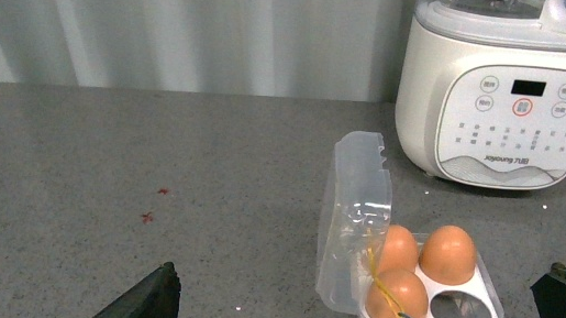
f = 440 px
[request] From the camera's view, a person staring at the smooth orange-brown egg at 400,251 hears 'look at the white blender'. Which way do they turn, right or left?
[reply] right
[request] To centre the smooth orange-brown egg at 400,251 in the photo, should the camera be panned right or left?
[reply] right
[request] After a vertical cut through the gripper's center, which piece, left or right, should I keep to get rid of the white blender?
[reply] left
